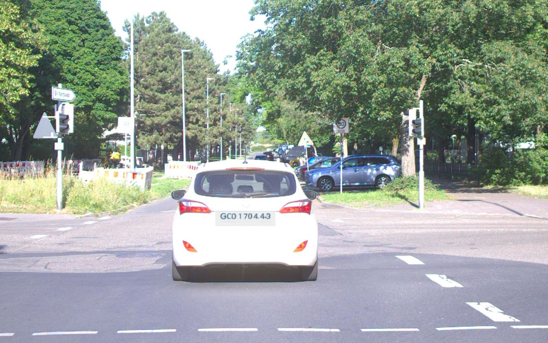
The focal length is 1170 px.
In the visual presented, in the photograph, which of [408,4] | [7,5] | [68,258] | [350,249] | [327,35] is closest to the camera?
[68,258]

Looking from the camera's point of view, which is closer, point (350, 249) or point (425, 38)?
point (350, 249)

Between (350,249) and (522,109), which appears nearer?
(350,249)

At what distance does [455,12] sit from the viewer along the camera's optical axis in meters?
39.4

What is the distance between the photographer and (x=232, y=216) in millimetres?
13289

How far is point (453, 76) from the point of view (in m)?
41.1

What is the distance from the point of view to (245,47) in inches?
1707

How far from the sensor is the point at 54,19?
3155 inches

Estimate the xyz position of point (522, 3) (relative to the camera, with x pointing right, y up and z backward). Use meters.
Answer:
(8.72, 5.84, -40.82)

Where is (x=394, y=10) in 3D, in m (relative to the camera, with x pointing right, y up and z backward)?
(4.37, 5.82, -42.34)

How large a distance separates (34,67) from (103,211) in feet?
121

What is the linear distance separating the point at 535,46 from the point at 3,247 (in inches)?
1211

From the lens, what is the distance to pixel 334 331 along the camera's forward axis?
34.1 feet

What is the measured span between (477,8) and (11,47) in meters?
33.5

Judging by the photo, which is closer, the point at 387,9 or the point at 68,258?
the point at 68,258

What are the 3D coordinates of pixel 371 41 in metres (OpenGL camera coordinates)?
(3.19, 4.19, -37.95)

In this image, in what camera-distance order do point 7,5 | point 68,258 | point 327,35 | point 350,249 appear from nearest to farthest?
point 68,258, point 350,249, point 327,35, point 7,5

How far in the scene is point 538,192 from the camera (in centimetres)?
4133

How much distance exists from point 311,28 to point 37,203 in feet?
39.9

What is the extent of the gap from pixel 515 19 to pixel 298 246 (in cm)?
3109

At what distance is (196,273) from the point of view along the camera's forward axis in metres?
13.8

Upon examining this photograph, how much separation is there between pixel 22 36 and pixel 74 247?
4881cm

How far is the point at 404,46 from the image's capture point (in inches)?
1797
